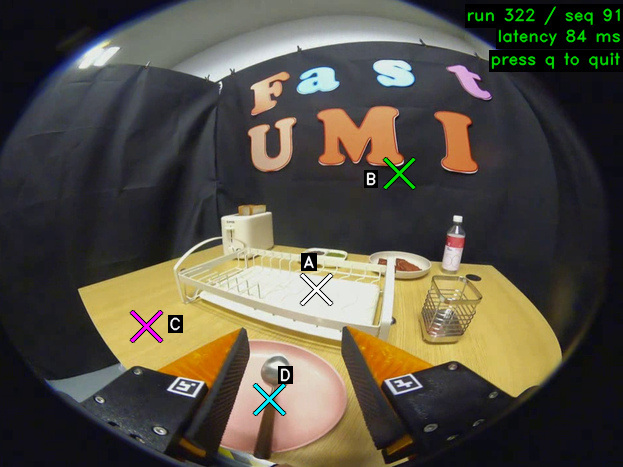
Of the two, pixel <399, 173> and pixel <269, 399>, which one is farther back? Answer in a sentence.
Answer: Between pixel <399, 173> and pixel <269, 399>, the greater distance from the camera belongs to pixel <399, 173>.
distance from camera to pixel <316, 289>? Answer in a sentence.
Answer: In this image, the depth of pixel <316, 289> is roughly 46.0 centimeters.
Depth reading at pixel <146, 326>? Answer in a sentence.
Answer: From the viewpoint of this photo, pixel <146, 326> is 25.7 centimeters away.
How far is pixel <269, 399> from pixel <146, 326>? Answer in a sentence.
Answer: The estimated distance from pixel <146, 326> to pixel <269, 399> is 26.5 centimeters.
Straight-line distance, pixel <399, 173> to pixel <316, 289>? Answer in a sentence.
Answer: Pixel <316, 289> lies at a distance from pixel <399, 173> of about 57.3 centimeters.
